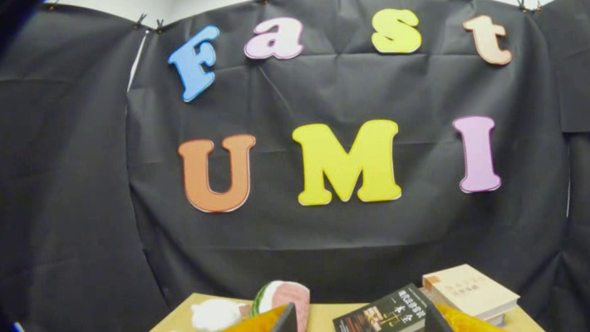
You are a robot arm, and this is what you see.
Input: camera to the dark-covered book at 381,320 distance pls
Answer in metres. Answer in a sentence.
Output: The dark-covered book at 381,320 is at a depth of 0.532 m.
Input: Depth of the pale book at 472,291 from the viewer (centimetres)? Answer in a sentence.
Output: The range from the camera to the pale book at 472,291 is 48.5 cm.
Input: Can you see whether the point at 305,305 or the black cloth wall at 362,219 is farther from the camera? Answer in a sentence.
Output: When the point at 305,305 and the black cloth wall at 362,219 are compared by camera distance, the farther is the black cloth wall at 362,219.
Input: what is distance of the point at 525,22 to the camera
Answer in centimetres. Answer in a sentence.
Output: The point at 525,22 has a depth from the camera of 73.4 cm.
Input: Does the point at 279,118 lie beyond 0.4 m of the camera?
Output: Yes.
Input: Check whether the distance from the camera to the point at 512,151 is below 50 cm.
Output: No.
